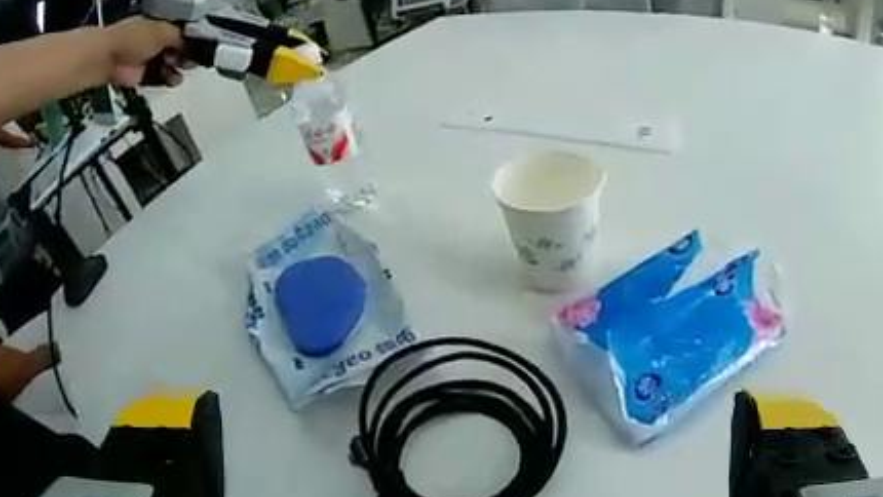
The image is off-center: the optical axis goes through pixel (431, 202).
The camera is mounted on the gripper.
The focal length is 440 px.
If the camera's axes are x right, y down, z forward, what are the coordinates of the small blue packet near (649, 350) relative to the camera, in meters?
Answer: (0.106, 0.083, 0.225)
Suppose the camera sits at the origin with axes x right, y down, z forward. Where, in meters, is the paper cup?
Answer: (0.054, -0.009, 0.295)
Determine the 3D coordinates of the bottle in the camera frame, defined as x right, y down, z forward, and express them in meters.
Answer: (-0.134, -0.088, 0.381)
